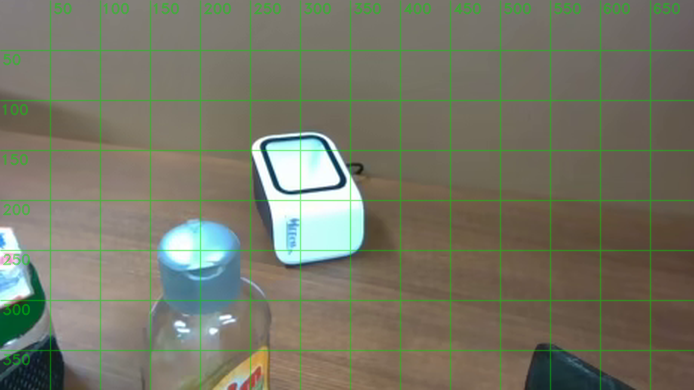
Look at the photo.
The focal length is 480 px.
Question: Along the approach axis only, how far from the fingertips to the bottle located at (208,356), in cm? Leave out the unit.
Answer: 7.0

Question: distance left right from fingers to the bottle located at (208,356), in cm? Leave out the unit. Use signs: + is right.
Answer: -3.4

